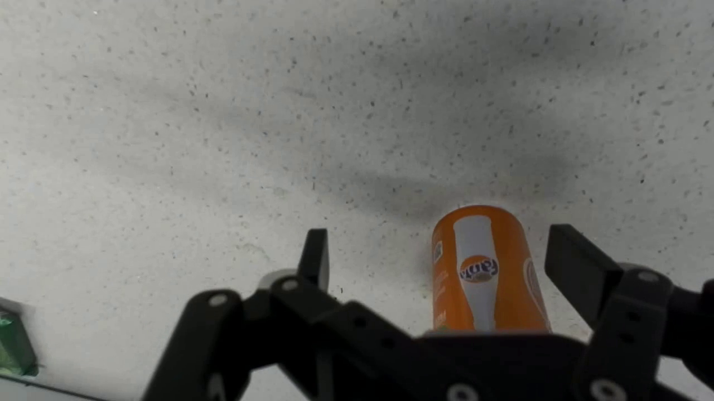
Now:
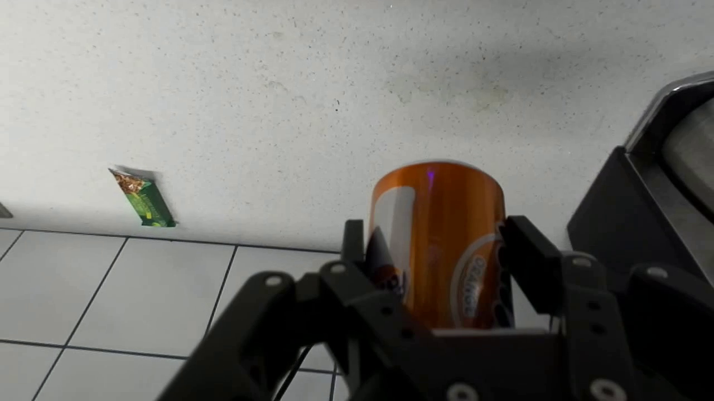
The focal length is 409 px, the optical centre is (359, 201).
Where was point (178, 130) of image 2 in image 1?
[77, 266]
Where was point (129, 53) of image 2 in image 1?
[21, 154]
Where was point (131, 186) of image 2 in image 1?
out of view
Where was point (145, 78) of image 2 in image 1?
[41, 192]
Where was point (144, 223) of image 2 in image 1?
out of view
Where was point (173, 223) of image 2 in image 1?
[35, 368]
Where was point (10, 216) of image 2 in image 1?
out of view
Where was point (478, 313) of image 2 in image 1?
moved
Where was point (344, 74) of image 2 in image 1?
[363, 262]
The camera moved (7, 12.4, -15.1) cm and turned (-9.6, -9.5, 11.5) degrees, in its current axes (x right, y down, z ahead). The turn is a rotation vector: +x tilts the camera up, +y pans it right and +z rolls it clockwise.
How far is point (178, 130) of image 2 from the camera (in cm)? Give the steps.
In image 1: (77, 266)
Lens distortion: small
With the camera's turn undone = (77, 266) rotated by (9.6, 9.5, -11.5) degrees = (181, 237)
Parallax in y = 237 - 130 = 107 px
Pixels from centre = 237 - 201 = 36 px
Depth = (focal length * move down - pixels from centre * move ahead) / parallax = (409 * 12.4 - 36 * (-15.1)) / 107 = (5071.6 - (-543.6)) / 107 = 5615.2 / 107 = 52.5 cm
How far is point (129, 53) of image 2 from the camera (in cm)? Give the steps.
In image 1: (21, 154)
Lens distortion: small
With the camera's turn undone = (21, 154) rotated by (9.6, 9.5, -11.5) degrees = (108, 149)
Parallax in y = 149 - 53 = 96 px
Pixels from centre = 149 - 201 = -52 px
Depth = (focal length * move down - pixels from centre * move ahead) / parallax = (409 * 12.4 - (-52) * (-15.1)) / 96 = (5071.6 - 785.2) / 96 = 4286.4 / 96 = 44.6 cm
